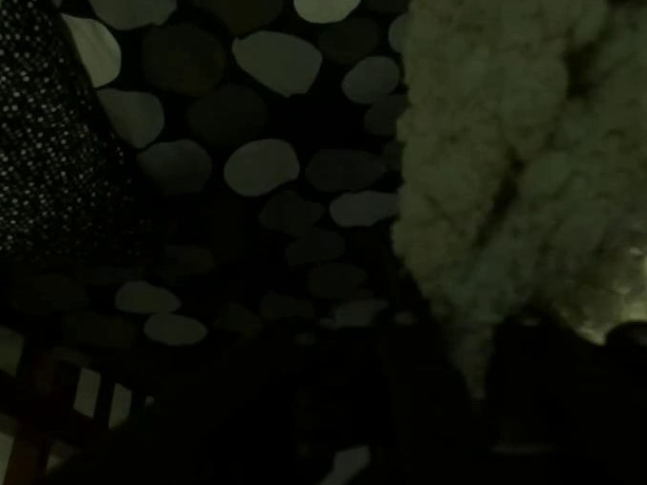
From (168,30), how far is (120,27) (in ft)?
0.137

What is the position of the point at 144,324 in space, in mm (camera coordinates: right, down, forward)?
(-271, 123, 1052)

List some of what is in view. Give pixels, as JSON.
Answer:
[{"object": "fleece", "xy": [566, 59]}]

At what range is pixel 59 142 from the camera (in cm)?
61.3

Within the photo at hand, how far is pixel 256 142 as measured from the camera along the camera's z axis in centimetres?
72.1

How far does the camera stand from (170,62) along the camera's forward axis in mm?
628

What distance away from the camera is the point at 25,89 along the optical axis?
55.7cm

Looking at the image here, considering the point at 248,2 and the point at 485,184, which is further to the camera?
the point at 248,2

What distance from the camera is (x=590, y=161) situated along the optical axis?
12.0cm

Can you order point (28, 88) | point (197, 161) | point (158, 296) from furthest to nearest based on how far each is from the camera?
point (158, 296), point (197, 161), point (28, 88)

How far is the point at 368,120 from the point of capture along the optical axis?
699 millimetres

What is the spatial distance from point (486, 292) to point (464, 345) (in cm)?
1.2

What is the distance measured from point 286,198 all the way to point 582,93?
2.262 ft

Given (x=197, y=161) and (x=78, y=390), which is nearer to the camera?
(x=197, y=161)

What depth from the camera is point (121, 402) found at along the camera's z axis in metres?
1.280

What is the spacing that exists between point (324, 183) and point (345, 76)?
0.523 ft

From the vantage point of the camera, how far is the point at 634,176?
11.9 cm

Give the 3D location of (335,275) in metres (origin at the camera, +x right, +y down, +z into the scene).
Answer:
(0.016, 0.044, 0.945)
